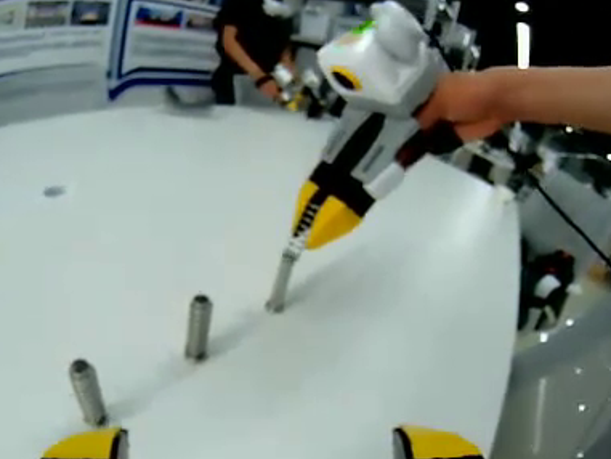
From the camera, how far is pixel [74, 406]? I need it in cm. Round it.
It's about 16cm away.
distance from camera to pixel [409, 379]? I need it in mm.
Estimated at 272mm.
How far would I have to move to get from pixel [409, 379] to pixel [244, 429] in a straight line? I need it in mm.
About 156mm, straight-line.
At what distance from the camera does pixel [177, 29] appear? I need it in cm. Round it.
Pixel [177, 29] sits about 201cm away.
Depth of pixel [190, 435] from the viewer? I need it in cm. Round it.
Roughly 18cm from the viewpoint.
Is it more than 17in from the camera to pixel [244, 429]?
No
